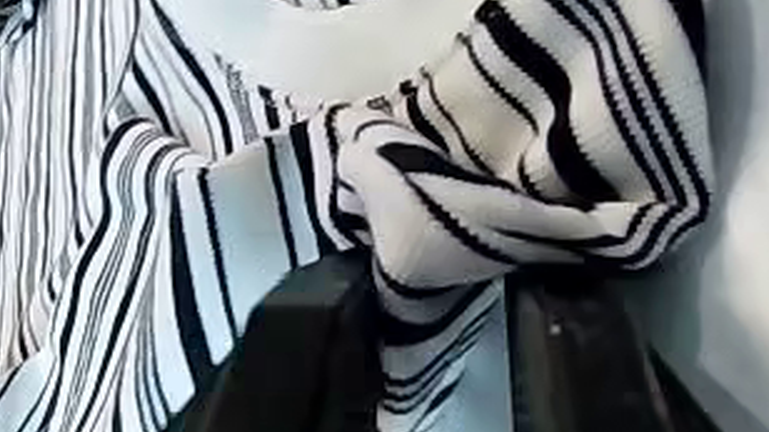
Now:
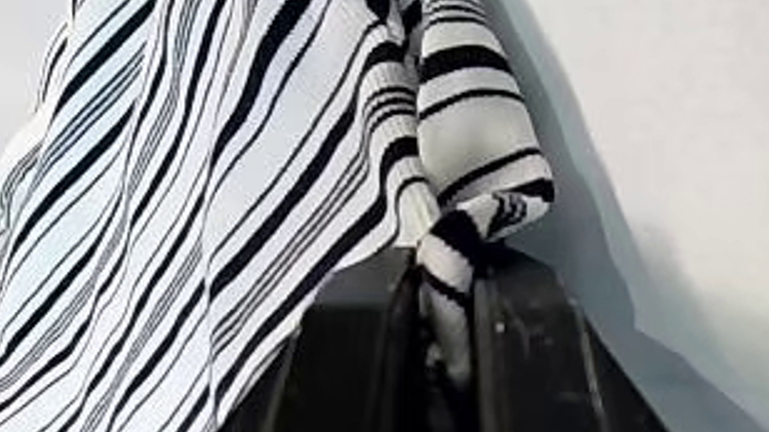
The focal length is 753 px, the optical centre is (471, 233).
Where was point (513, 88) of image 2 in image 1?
moved
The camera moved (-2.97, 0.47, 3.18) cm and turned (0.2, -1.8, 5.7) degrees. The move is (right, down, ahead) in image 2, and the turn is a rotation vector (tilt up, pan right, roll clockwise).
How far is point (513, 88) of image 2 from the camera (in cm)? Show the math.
Same point in image 1: it moved, so can't triangulate
Depth by eye ~ 10.3 cm
